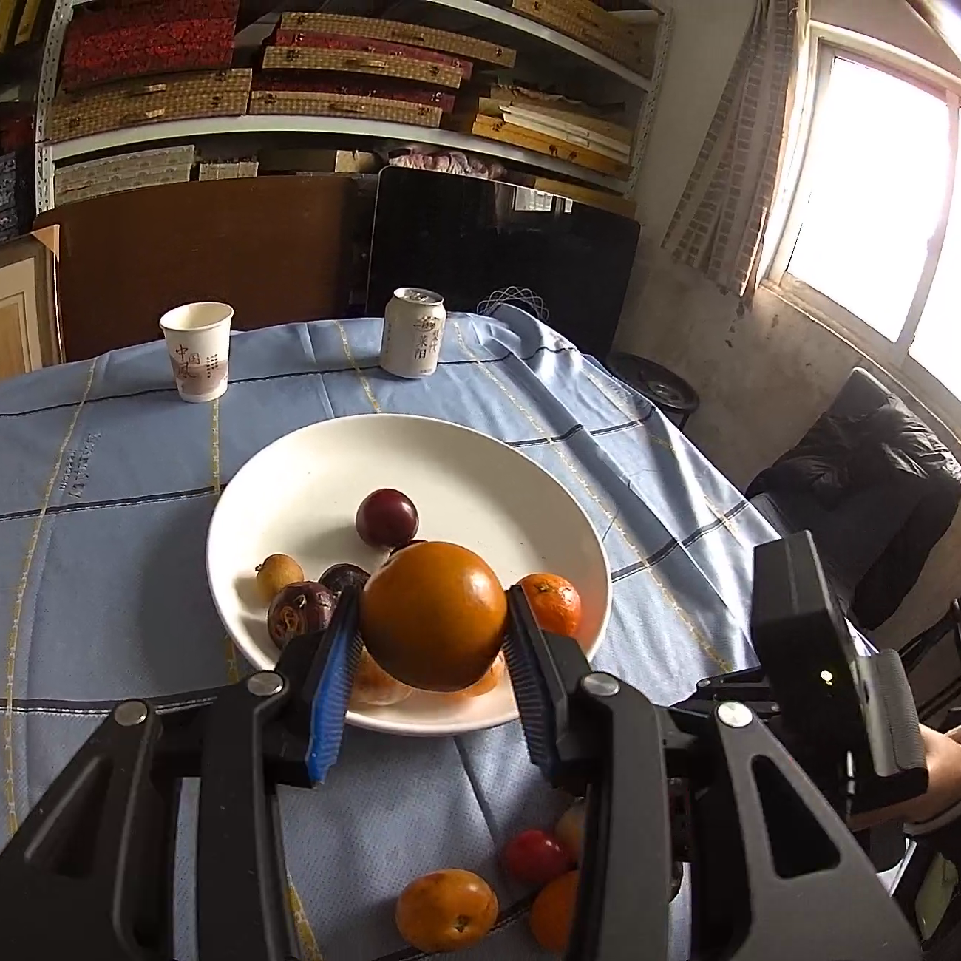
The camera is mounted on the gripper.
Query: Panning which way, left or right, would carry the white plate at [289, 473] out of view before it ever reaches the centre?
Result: right
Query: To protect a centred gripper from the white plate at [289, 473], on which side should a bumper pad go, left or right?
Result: left
